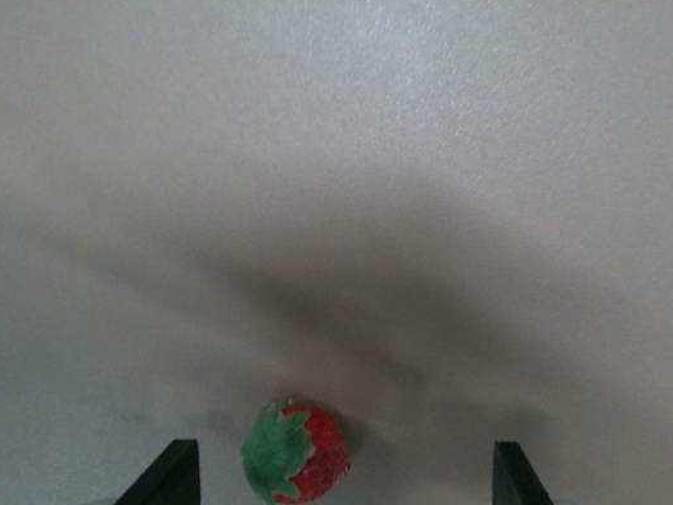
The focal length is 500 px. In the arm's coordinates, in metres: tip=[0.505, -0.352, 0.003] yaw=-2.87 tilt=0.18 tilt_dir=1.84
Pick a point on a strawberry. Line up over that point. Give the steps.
Strawberry: at (293, 451)
Where the gripper would land: (347, 452)
Offset right in the picture ≈ -0.016 m
Offset up in the picture ≈ 0.007 m
Picture right, in the arm's axes = (cos(yaw), sin(yaw)) = (cos(-2.87), sin(-2.87)) = (-0.963, -0.268)
Picture up, in the arm's axes = (-sin(yaw), cos(yaw)) = (0.268, -0.963)
Move = offset right × picture right + offset up × picture up = -0.016 × (-0.963, -0.268) + 0.007 × (0.268, -0.963) = (0.017, -0.002) m
Goal = tip + move = (0.505, -0.352) + (0.017, -0.002) = (0.522, -0.354) m
Distance to move = √(0.017² + (-0.002)²) = 0.017 m
Lined up before the move (within 0.02 m)? 0.017 < 0.02, so yes
